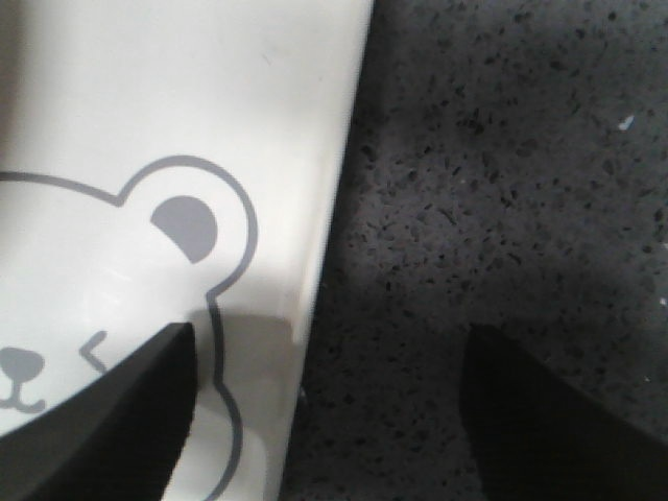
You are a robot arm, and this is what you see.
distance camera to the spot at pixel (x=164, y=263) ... 119 mm
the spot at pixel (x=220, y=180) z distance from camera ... 117 mm
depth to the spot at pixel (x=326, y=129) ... 114 mm
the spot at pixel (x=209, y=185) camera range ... 117 mm
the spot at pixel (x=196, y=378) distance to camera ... 120 mm
